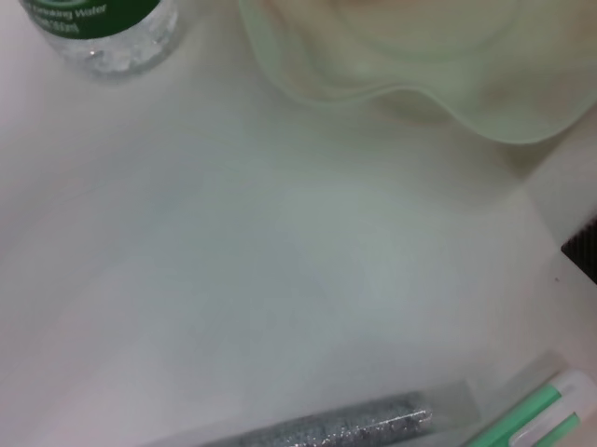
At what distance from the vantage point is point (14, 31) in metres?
0.258

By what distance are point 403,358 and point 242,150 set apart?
0.343ft

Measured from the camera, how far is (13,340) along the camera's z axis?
0.690 feet

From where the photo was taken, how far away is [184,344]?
0.208 metres

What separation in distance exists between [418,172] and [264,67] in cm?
8.0

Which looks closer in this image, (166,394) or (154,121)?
(166,394)

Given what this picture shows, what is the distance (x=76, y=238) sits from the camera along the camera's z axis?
0.731ft

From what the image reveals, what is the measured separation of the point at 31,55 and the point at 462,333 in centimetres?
21.7

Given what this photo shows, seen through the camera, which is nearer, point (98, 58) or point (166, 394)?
point (166, 394)

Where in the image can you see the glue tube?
(354, 429)

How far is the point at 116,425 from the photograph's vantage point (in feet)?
0.653

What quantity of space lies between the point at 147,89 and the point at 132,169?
38 millimetres

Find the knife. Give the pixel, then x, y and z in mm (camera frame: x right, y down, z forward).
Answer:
[536, 420], at (80, 67, 196)

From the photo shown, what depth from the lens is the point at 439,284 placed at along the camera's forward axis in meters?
0.213

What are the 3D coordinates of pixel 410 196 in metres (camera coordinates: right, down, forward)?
(0.042, -0.011, 0.225)

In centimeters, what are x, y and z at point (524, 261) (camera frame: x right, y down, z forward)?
(8.3, 1.4, 21.5)

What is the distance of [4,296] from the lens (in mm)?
216

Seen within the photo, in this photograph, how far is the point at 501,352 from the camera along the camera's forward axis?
204 millimetres
